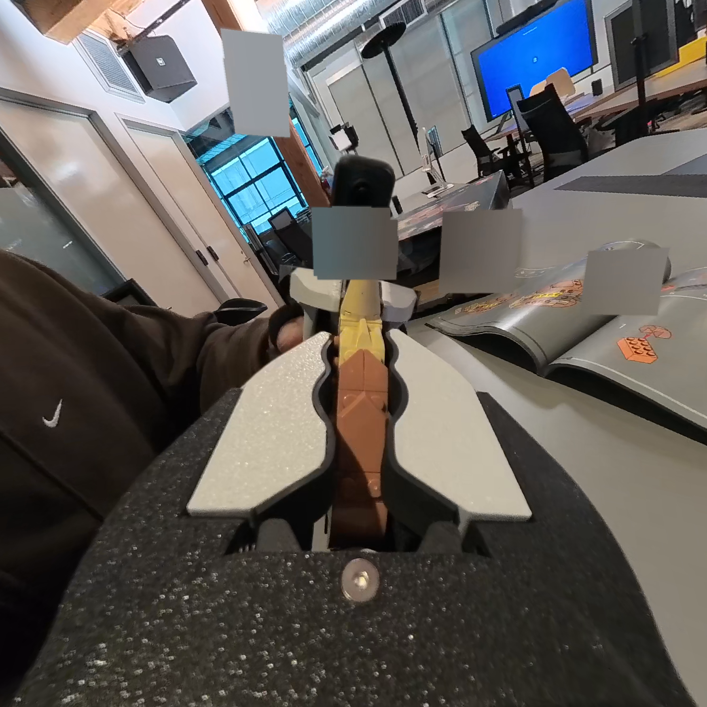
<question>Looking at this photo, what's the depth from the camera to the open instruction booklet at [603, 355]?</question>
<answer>19 cm</answer>
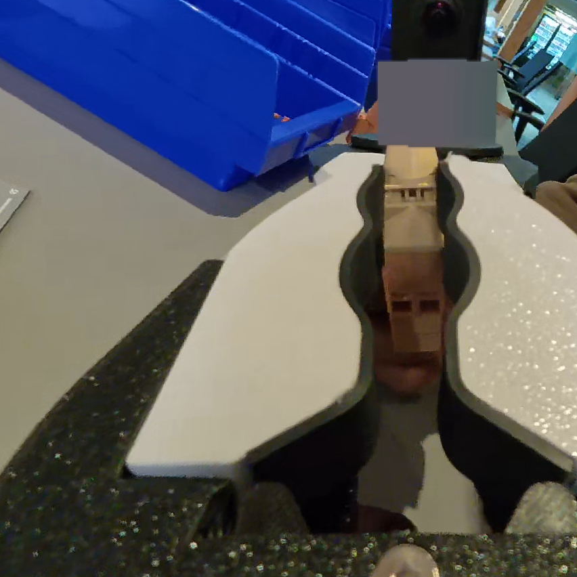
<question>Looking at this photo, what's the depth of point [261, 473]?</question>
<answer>7 cm</answer>
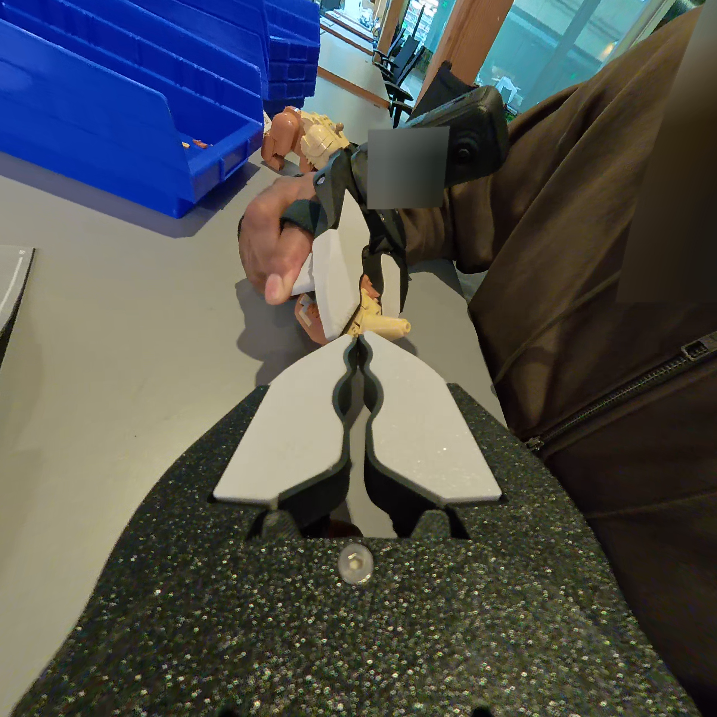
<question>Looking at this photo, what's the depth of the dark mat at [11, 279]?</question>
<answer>19 cm</answer>
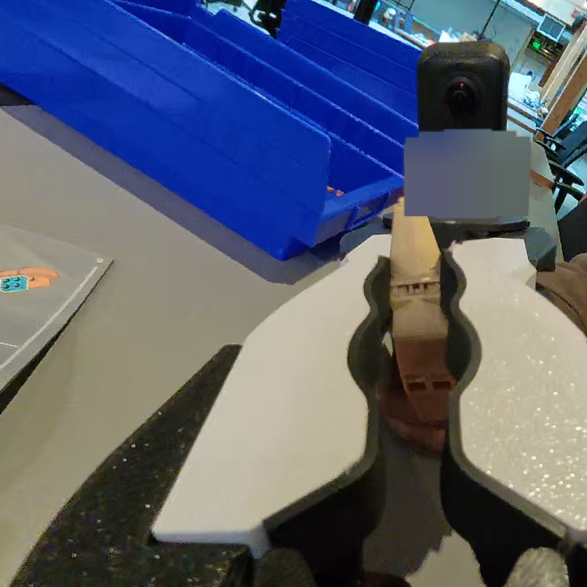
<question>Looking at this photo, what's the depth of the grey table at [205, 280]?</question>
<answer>33 cm</answer>
